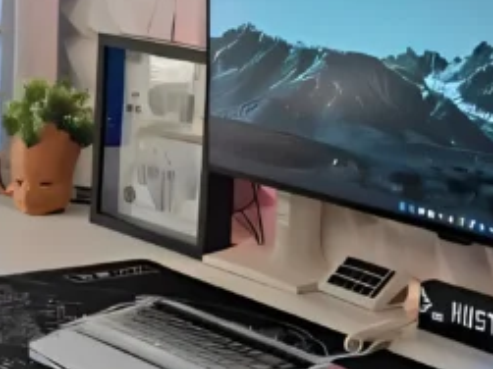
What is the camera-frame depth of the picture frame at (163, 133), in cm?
241.6
